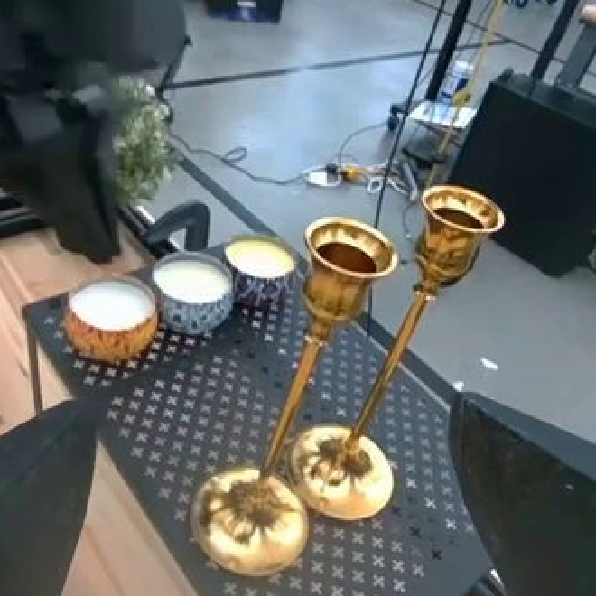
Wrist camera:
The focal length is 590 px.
* **remaining gripper advance to the shiny brass candlestick at (x=250, y=513):** 0.165 meters
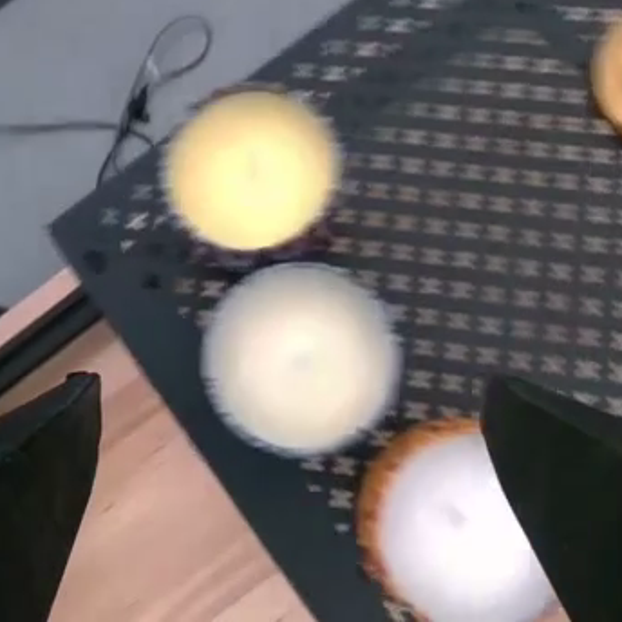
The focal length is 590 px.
* **remaining gripper advance to the black cross-perforated rack at (x=527, y=235):** 0.113 meters
